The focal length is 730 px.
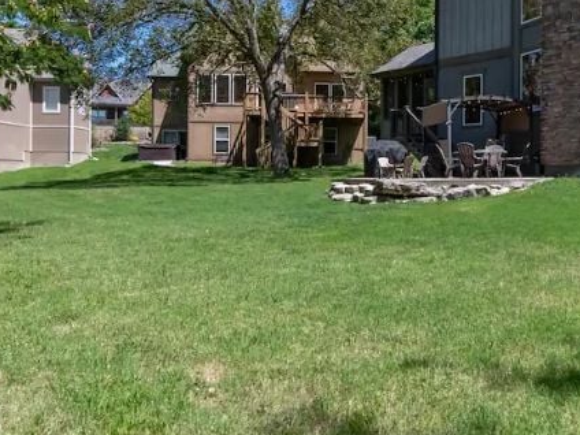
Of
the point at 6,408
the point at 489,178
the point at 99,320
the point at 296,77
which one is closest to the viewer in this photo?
the point at 6,408

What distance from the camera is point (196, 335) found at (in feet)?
16.6

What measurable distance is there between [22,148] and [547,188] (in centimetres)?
3480

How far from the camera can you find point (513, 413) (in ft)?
10.7

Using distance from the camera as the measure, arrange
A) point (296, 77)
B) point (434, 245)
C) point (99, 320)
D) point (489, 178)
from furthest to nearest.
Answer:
point (296, 77) > point (489, 178) > point (434, 245) > point (99, 320)

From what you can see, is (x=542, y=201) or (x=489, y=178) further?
(x=489, y=178)

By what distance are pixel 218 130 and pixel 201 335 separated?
37019 mm

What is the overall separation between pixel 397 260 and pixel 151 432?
4619mm

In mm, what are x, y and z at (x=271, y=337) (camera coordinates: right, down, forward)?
(-86, 770, 4919)

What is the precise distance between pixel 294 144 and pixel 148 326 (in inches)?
1335

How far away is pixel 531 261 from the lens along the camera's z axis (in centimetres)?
712

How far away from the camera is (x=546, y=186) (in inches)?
557

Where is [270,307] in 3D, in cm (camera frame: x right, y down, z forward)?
(-11, 68, 582)

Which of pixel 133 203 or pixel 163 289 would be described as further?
pixel 133 203

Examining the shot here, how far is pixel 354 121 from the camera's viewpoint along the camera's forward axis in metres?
39.5

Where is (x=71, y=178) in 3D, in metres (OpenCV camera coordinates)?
(-8.55, -1.68, 31.99)

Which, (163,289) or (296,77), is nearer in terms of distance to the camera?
(163,289)

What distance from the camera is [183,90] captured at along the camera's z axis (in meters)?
34.5

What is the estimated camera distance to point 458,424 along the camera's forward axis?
10.5 ft

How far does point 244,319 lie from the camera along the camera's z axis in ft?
17.9

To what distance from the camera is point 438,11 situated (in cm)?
2218

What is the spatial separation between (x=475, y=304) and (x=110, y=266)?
4233 mm

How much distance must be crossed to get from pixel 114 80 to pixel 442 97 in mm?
13331
